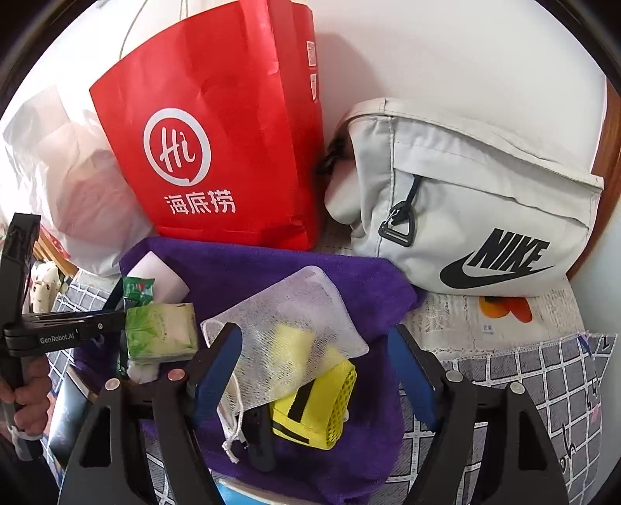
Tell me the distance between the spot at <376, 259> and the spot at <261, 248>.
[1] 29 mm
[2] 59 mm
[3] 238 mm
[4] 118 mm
4
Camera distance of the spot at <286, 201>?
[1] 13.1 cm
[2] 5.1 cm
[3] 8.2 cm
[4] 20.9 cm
4
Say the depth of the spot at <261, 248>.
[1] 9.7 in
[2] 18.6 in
1
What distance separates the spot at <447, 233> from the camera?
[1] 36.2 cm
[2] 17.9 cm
2
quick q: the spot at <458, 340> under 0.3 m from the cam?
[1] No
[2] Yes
2
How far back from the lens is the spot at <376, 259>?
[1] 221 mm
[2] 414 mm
1
